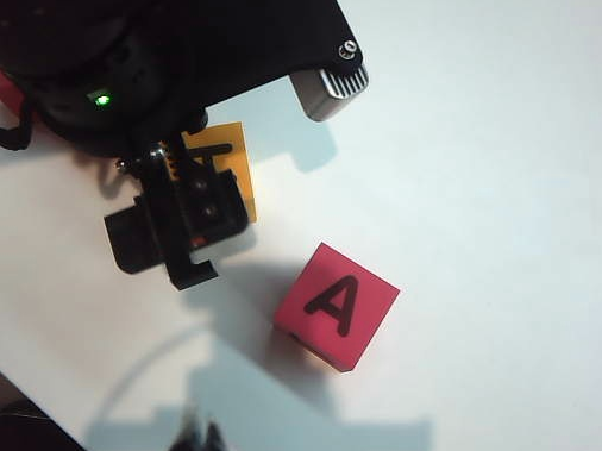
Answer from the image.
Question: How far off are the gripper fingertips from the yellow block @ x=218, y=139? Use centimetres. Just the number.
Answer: 24.2

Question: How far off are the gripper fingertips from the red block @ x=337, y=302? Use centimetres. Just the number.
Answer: 20.5

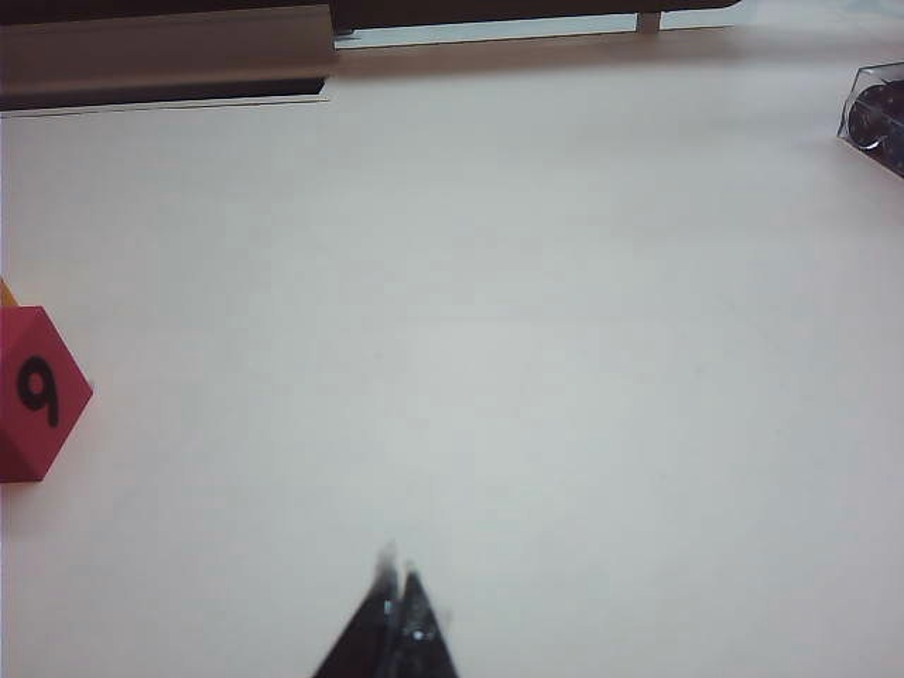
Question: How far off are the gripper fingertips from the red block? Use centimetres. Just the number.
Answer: 23.6

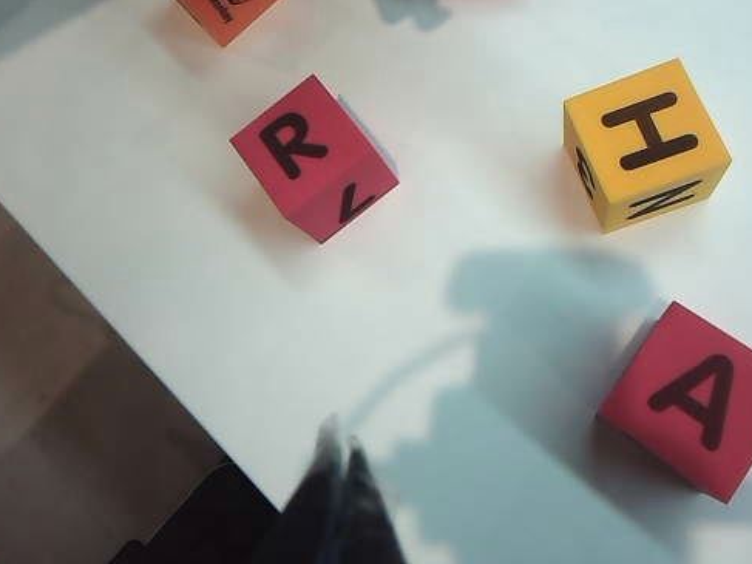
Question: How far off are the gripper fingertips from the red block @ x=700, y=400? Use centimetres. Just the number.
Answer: 19.7

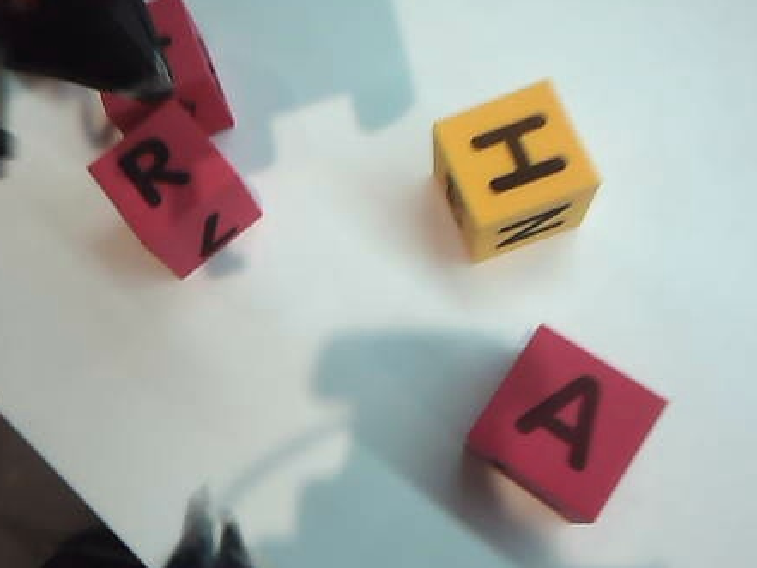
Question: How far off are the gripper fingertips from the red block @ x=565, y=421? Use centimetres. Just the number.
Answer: 21.5

